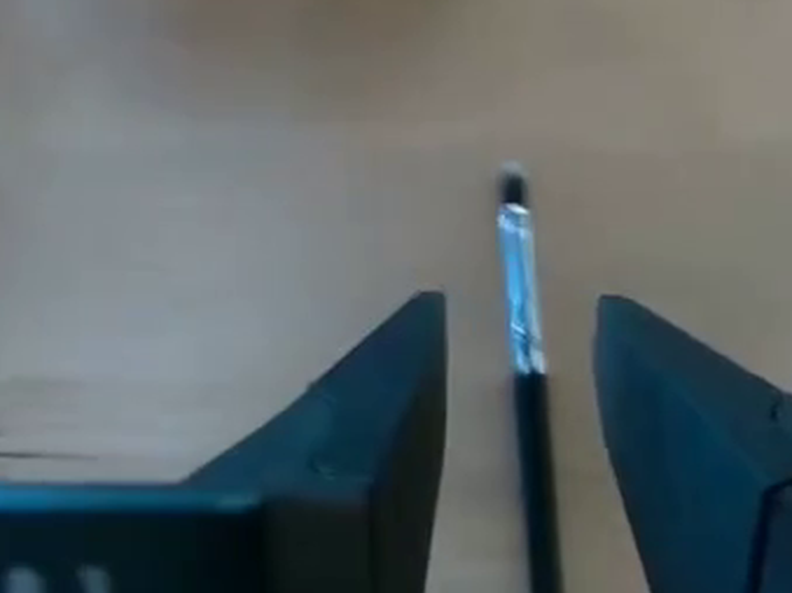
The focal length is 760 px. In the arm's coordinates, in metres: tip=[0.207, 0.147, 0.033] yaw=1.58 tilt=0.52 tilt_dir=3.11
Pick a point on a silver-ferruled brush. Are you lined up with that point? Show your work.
Silver-ferruled brush: at (522, 276)
Where the gripper would land: (513, 335)
Offset right in the picture ~ 0.002 m
Offset up in the picture ~ 0.011 m
Picture right, in the arm's axes = (cos(yaw), sin(yaw)) = (cos(1.58), sin(1.58)) = (-0.009, 1.000)
Picture up, in the arm's axes = (-sin(yaw), cos(yaw)) = (-1.000, -0.009)
Move = offset right * picture right + offset up * picture up = 0.002 * (-0.009, 1.000) + 0.011 * (-1.000, -0.009) = (-0.011, 0.002) m
Goal = tip + move = (0.207, 0.147) + (-0.011, 0.002) = (0.196, 0.149) m
Distance to move = sqrt((-0.011)**2 + 0.002**2) = 0.011 m
Lined up (within 0.02 m)? 0.011 < 0.02, so yes
